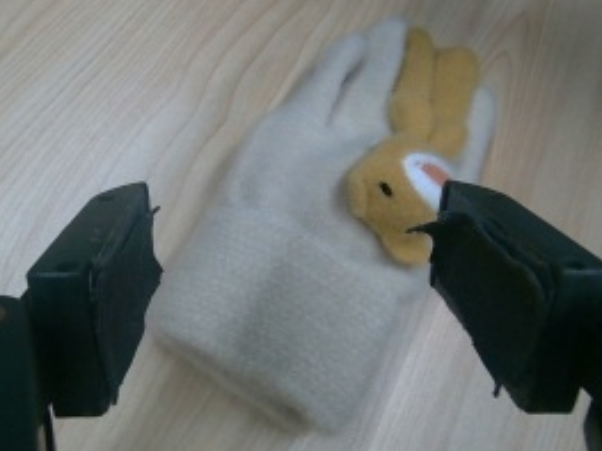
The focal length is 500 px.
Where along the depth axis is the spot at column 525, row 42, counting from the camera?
30.2 cm
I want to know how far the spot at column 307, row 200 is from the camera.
17.2 cm
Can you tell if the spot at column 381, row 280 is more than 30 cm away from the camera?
No
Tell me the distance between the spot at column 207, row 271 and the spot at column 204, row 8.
16.5 cm
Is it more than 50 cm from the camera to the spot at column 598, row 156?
No
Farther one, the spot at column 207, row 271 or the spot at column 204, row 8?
The spot at column 204, row 8
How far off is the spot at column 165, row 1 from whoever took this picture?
25.6 cm
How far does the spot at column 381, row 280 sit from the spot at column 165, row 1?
18.9 cm
